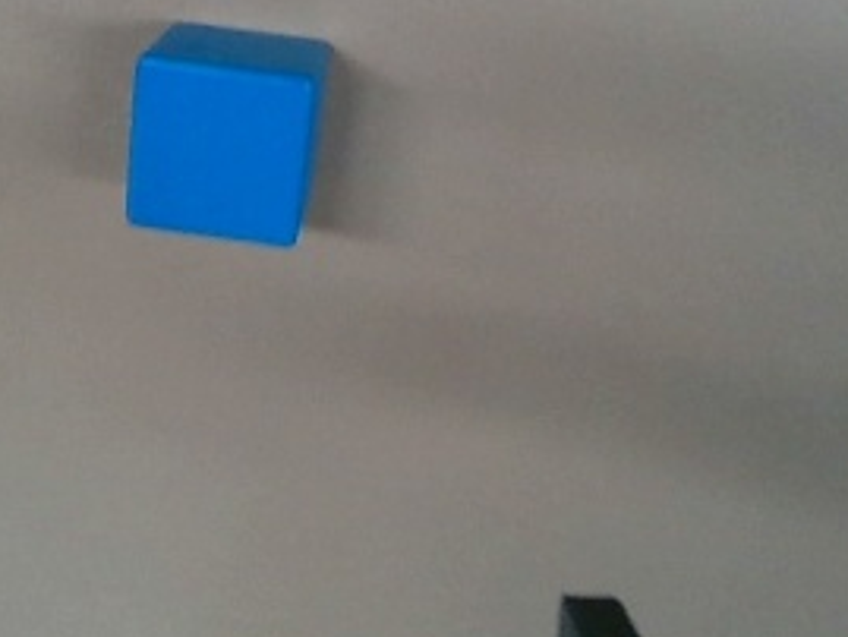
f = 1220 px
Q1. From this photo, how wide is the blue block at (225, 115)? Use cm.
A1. Something like 5.0 centimetres.

